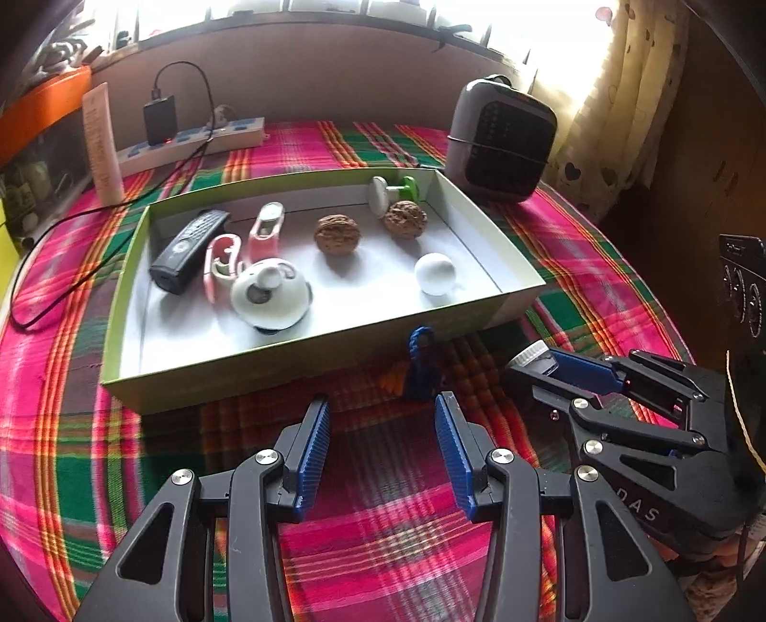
1. If the black remote rolls and bumps the white knob, does the white knob get pushed right or left as the camera sees it?
Right
2. If some code reports x(the black remote) < x(the walnut) for this photo, which way across the image, right or left, does its x-axis run?
Right
3. In image pixel coordinates, with x growing rightward, does the white knob have a larger x value than the white dome bell?
Yes
